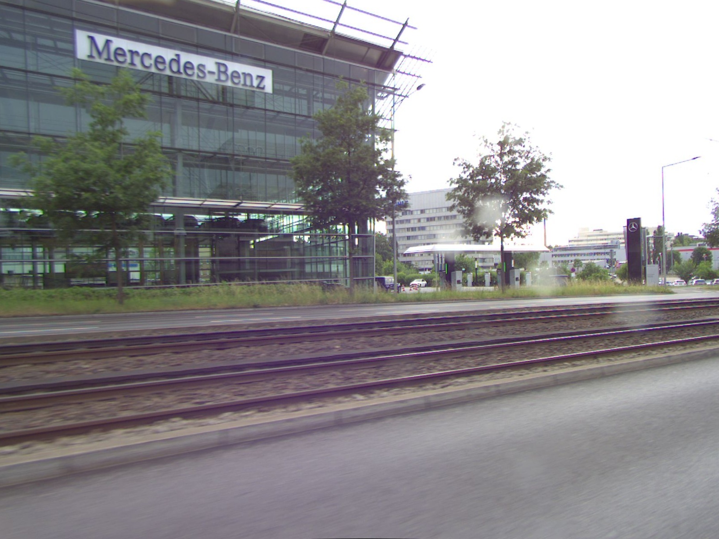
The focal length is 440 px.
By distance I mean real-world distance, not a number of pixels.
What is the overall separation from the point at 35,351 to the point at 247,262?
177ft

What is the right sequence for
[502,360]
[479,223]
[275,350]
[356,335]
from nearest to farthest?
[502,360] → [275,350] → [356,335] → [479,223]

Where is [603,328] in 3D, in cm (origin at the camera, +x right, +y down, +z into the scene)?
(668, 155, 1198)

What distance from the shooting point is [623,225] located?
58662 mm

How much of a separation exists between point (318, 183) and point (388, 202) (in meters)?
4.05

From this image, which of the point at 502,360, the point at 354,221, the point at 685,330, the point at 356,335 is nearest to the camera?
the point at 502,360

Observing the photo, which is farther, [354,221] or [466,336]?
[354,221]

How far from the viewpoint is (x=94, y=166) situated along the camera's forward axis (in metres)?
15.9

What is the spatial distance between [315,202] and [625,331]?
16.5 meters

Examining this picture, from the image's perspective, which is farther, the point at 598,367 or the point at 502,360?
the point at 502,360

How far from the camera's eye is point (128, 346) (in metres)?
7.57

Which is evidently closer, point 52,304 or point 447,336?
point 447,336

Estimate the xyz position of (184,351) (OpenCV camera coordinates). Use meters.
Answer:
(-3.06, 1.37, 7.80)

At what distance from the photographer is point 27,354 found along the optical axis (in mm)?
6901

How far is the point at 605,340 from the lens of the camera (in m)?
10.1

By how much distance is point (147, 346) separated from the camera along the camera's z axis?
7.72 m

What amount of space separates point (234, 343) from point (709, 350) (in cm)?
879

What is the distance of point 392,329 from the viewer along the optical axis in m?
10.2

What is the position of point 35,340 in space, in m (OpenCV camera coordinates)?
(-5.92, 1.25, 8.22)

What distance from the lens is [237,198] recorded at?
32259 mm

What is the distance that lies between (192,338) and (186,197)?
25.5 meters

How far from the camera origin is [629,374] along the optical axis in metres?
6.28

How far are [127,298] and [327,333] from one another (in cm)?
1426
